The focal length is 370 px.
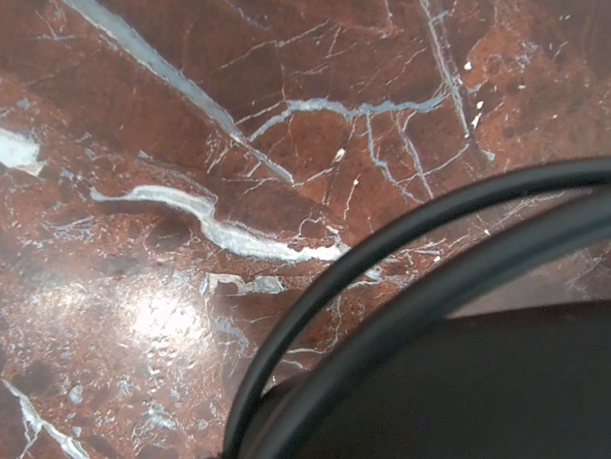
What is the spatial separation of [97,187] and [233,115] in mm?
56

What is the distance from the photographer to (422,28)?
0.517 feet

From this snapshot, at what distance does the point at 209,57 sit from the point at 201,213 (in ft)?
0.17

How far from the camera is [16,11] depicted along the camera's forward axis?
10.9 centimetres

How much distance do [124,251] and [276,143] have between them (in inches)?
2.82

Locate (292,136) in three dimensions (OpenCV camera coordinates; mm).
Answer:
(-6, -33, 150)

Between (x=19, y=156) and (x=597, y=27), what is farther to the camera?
(x=597, y=27)

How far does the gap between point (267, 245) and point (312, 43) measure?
0.07 metres

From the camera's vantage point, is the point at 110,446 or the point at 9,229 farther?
the point at 110,446

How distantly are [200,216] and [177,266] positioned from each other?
22 millimetres

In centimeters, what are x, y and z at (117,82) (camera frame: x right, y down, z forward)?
(-6.5, -4.7, 12.4)

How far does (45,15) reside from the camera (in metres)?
0.11

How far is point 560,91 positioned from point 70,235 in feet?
0.68

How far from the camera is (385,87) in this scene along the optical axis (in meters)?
0.16

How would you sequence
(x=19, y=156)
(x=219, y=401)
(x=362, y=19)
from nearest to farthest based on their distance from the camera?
(x=19, y=156)
(x=362, y=19)
(x=219, y=401)

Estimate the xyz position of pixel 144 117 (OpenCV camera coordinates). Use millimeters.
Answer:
(-58, -37, 130)

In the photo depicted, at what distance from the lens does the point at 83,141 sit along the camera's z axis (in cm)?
12.4

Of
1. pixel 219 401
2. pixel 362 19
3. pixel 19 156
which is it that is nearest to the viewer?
pixel 19 156

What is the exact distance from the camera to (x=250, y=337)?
0.545 feet

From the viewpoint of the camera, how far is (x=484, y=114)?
0.579 ft

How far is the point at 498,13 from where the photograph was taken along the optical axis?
0.547ft

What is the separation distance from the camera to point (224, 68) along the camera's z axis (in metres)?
0.14
